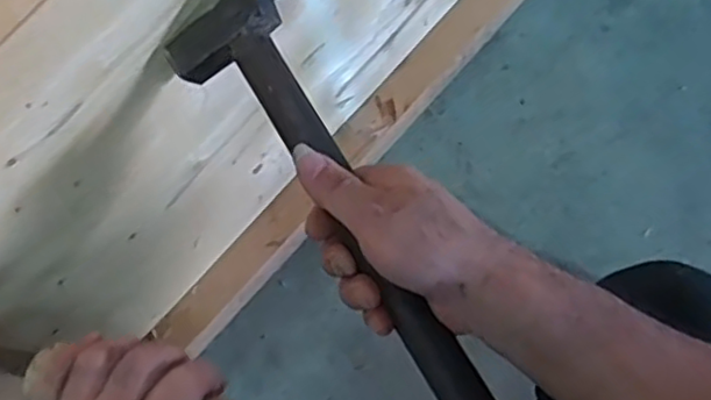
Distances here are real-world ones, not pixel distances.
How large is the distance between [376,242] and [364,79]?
0.359m

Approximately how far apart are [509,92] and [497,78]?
0.020 metres

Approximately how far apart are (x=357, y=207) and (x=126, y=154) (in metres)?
0.195

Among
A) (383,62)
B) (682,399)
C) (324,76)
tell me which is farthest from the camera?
(383,62)

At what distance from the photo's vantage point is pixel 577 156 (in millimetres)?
798

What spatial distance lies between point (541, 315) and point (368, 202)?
0.102m

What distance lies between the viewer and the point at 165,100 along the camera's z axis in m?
0.505

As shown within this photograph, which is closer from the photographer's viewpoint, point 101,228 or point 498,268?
point 498,268

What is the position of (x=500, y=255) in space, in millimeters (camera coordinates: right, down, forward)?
(72, 27, 375)

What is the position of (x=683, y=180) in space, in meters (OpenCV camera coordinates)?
(0.344, -0.021, 0.796)

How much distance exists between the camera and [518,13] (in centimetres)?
81.3

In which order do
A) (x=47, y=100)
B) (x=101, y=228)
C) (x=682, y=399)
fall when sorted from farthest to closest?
(x=101, y=228) → (x=47, y=100) → (x=682, y=399)

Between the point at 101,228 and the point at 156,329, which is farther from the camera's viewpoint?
the point at 156,329

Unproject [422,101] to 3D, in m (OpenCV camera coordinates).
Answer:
(0.068, -0.100, 0.760)

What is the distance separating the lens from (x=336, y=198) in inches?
15.75

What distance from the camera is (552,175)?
79.5 cm

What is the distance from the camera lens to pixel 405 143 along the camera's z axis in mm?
796

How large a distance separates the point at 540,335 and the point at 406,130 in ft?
1.417

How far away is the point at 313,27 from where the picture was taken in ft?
1.938

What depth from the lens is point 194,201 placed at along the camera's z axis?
2.032 ft

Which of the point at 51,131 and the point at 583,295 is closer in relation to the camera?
the point at 583,295

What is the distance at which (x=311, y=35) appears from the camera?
0.597m

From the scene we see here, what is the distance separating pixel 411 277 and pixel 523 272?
55mm
